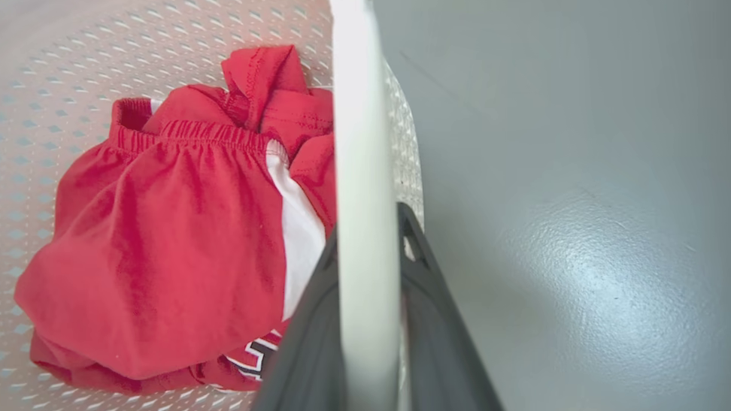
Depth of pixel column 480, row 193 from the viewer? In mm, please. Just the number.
200
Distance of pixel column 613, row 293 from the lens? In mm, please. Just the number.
178
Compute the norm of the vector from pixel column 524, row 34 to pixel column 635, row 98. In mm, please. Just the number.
64
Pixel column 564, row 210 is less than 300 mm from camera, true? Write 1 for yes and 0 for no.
1
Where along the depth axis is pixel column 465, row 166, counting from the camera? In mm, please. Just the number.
203
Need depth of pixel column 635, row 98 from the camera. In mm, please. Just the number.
175
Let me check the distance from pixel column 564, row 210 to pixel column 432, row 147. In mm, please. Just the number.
75
